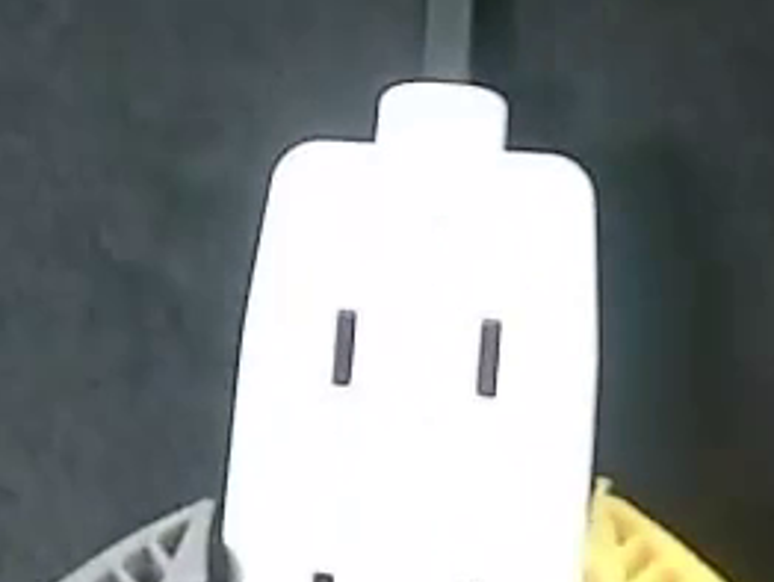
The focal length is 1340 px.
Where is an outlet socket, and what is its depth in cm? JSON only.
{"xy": [409, 426], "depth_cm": 10.1}
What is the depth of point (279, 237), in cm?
10.4
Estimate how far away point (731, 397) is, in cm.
11.5
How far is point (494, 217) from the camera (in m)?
0.103
